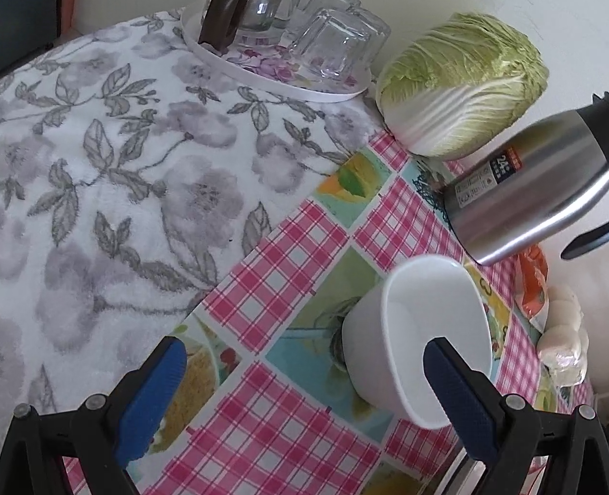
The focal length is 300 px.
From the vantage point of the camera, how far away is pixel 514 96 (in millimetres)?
209

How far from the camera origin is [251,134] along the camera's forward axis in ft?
0.799

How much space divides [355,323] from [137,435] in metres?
0.144

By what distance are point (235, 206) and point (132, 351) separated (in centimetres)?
12.1

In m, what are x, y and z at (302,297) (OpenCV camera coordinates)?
(-0.001, 0.035, 0.203)

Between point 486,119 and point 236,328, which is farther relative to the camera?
point 486,119

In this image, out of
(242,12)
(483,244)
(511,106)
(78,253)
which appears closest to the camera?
(78,253)

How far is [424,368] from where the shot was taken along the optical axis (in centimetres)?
10.6

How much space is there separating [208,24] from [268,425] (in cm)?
34.6

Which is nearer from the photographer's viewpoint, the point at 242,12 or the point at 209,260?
the point at 209,260

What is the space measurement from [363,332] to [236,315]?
7.9 centimetres

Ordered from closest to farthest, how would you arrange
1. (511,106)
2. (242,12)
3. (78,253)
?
(78,253), (511,106), (242,12)

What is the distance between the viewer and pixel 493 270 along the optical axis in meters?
0.342

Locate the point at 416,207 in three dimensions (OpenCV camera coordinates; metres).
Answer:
(0.122, -0.045, 0.306)

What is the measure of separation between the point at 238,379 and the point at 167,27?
0.388 m

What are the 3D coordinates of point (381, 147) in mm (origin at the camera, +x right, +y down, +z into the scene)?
(88, -115, 321)

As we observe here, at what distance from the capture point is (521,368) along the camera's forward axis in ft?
0.955

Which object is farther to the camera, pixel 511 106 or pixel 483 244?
pixel 483 244

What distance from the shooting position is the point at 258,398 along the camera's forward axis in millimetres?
162

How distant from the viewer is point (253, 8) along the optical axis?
25.5 cm

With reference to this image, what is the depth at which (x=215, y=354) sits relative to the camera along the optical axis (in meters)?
0.162

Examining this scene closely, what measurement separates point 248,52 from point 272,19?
59 millimetres

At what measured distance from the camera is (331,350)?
7.73 inches
